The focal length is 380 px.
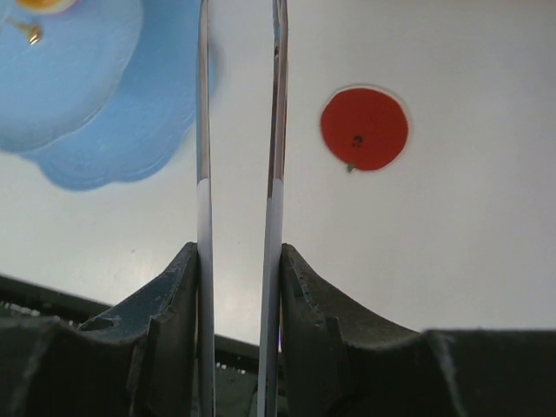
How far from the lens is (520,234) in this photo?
373 mm

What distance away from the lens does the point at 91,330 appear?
0.065 m

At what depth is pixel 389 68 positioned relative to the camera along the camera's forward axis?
37.0cm

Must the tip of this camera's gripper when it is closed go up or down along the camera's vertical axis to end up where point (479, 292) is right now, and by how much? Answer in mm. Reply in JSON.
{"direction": "down", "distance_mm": 65}

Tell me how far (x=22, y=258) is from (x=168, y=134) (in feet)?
0.780

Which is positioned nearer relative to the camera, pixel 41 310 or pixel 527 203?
pixel 527 203

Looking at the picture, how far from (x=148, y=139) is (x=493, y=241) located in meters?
0.361

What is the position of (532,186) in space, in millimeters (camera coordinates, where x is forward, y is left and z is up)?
(369, -237, 21)

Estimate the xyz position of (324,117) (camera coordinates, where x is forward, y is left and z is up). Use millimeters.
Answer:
(378, -45, 90)

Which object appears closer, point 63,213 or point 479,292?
point 479,292

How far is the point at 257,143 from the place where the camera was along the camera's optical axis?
386 mm

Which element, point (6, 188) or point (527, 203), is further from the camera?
point (6, 188)

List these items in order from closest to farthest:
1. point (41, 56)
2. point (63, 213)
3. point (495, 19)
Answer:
point (41, 56), point (495, 19), point (63, 213)

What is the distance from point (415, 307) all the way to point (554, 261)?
5.23 inches

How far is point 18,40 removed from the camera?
0.292 meters

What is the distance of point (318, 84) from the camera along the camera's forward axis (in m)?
0.377

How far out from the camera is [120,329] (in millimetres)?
67

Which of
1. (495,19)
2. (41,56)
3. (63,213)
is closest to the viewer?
(41,56)

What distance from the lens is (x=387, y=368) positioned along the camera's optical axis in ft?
0.154

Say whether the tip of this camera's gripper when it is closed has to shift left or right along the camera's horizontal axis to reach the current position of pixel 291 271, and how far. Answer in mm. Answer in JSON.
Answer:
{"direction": "right", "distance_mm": 19}

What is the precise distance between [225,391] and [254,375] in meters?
0.038

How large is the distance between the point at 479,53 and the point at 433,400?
401mm

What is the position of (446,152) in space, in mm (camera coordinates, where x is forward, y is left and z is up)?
(372, -160, 54)

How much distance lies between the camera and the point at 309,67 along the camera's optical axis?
1.233ft

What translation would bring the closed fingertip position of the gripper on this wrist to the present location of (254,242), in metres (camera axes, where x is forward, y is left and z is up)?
(0.246, 0.010, -0.019)

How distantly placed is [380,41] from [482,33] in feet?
0.297

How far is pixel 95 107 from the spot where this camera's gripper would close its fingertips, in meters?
0.209
